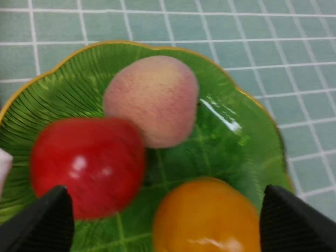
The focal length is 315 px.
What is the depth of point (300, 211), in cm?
9.3
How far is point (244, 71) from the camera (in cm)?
36.7
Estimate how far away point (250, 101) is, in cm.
30.0
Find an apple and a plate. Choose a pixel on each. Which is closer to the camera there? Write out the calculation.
Apple: at (86, 166), depth ≈ 19.1 cm
Plate: at (233, 139), depth ≈ 30.9 cm
Comparison: 19.1 < 30.9
Answer: apple
